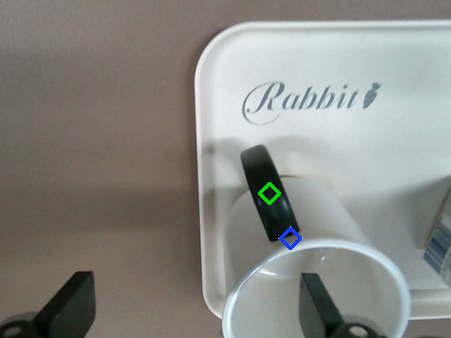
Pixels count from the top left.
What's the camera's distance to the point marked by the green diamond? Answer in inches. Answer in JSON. {"result_in": 6.7}
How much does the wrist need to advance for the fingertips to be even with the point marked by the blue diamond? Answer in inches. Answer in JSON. {"result_in": 0.4}
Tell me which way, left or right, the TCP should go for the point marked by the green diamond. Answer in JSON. {"result": "right"}
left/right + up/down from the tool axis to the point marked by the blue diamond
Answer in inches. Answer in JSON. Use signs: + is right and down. {"right_in": 1.8, "down_in": -0.9}
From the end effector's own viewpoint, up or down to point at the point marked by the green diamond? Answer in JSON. {"result": "up"}
